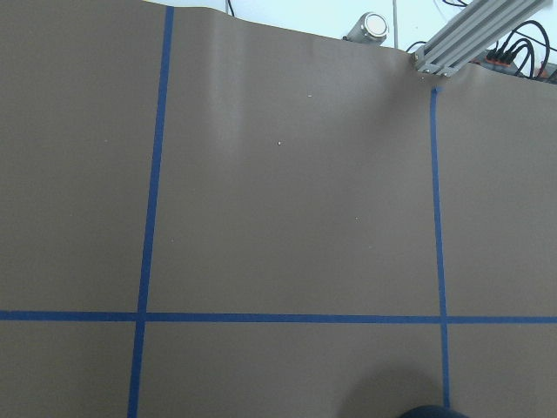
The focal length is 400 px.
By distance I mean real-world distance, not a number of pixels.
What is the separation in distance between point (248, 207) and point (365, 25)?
402 millimetres

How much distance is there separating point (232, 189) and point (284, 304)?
15.9 cm

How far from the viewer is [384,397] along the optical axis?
20.55 inches

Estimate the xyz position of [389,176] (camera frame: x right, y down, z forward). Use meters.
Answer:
(0.159, -0.049, 0.579)

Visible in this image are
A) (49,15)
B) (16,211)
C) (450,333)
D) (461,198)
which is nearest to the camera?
(16,211)

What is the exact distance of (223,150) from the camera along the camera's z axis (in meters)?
0.519

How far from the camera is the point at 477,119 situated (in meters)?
0.640

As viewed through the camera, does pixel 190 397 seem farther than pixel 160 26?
No

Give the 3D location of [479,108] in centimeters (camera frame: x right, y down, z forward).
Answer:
(32.2, -16.4, 64.5)

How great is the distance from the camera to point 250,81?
0.546 meters

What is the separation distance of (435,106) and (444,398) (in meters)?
0.422

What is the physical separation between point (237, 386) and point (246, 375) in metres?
0.016

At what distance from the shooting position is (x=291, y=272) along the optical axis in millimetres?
517

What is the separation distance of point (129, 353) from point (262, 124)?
0.322 m

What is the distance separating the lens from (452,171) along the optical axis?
0.610 metres

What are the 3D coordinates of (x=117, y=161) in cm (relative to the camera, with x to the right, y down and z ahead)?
(-19.2, -5.9, 48.2)

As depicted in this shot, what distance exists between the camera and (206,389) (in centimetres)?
46.5

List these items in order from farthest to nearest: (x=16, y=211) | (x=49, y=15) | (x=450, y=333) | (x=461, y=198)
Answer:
(x=461, y=198) → (x=450, y=333) → (x=49, y=15) → (x=16, y=211)

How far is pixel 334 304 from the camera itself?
1.723 feet

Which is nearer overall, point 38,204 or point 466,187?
point 38,204

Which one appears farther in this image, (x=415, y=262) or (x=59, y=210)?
(x=415, y=262)

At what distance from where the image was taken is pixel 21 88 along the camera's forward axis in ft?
1.530
